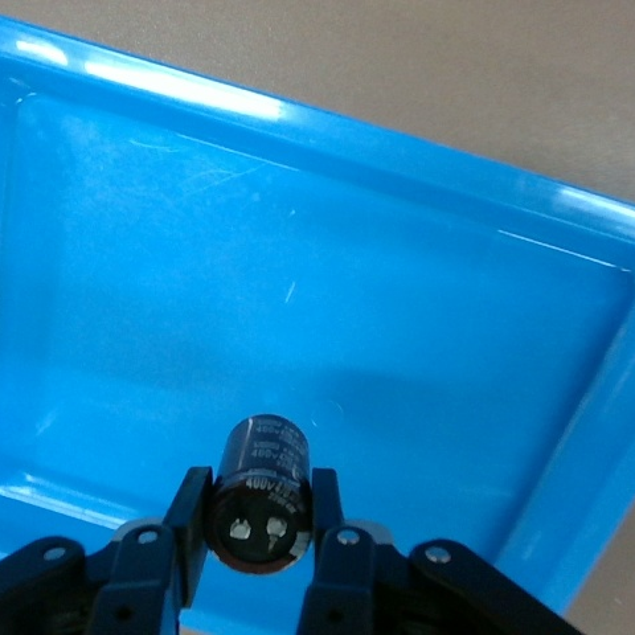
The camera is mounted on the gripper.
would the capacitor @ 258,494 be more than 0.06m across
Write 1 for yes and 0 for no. 0
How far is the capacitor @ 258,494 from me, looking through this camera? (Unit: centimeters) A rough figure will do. about 13cm
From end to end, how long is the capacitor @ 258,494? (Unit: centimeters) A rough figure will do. about 5cm
